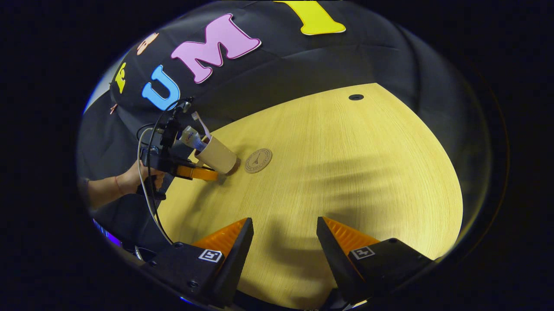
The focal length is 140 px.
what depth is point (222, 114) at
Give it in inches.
It's about 27 in away.

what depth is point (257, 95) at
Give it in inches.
It's about 22 in away.

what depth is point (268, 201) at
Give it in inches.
It's about 10 in away.

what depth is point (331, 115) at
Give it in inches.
It's about 15 in away.

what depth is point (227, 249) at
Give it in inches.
It's about 3 in away.

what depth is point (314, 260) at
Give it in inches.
It's about 6 in away.

